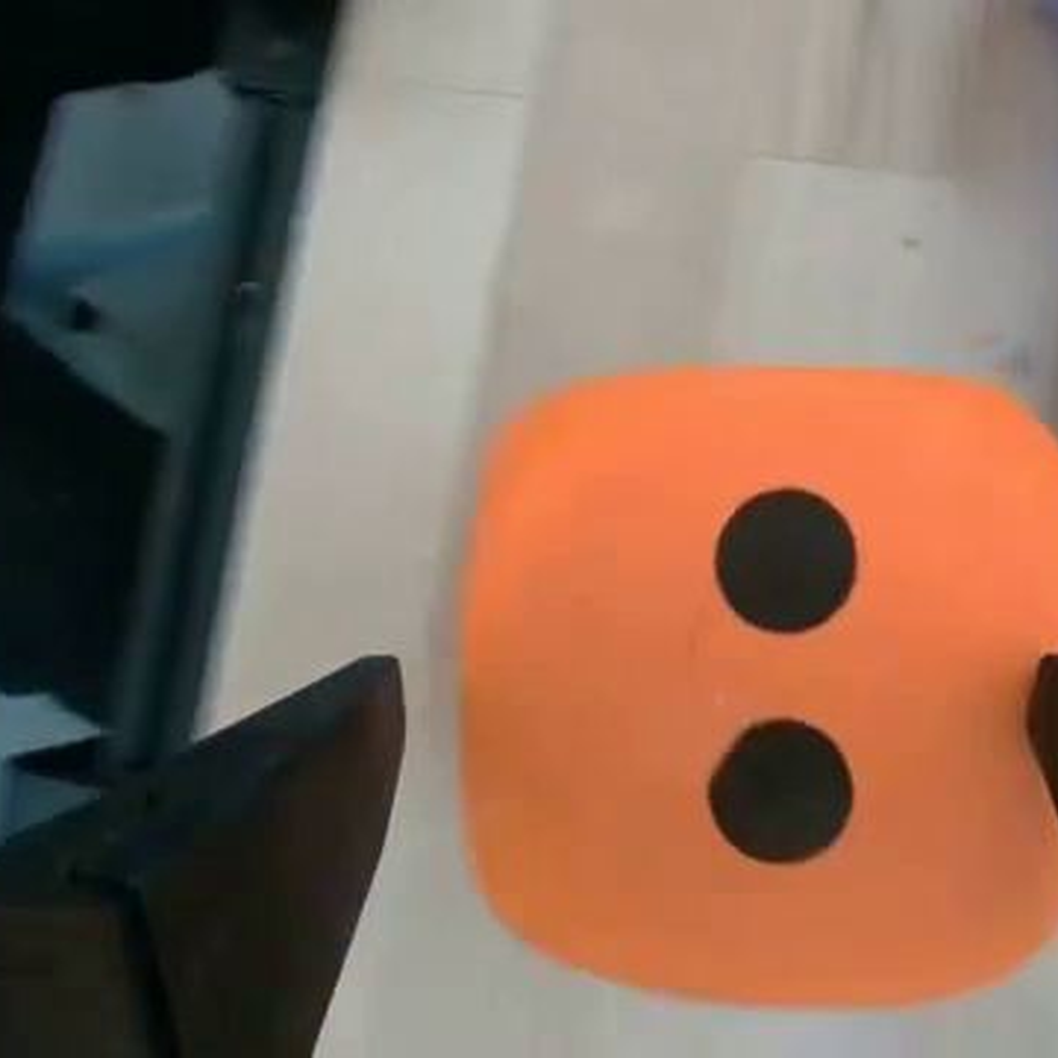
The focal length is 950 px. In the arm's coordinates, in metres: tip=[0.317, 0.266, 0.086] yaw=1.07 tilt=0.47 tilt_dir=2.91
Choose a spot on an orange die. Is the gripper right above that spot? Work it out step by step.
Orange die: at (777, 789)
Where the gripper would land: (719, 692)
Error right in the image ≈ 0.006 m
Error up in the image ≈ -0.011 m
Image right, in the arm's axes = (cos(yaw), sin(yaw)) = (cos(1.07), sin(1.07)) = (0.480, 0.877)
Image up, in the arm's axes = (-sin(yaw), cos(yaw)) = (-0.877, 0.480)
Move = error right * image right + error up * image up = 0.006 * (0.480, 0.877) + (-0.011) * (-0.877, 0.480) = (0.013, 0.000) m
Goal = tip + move = (0.317, 0.266) + (0.013, 0.000) = (0.330, 0.266) m
Length of the move = sqrt(0.013^2 + 0.000^2) = 0.013 m
Lined up (within 0.02 m)? 0.013 < 0.02, so yes
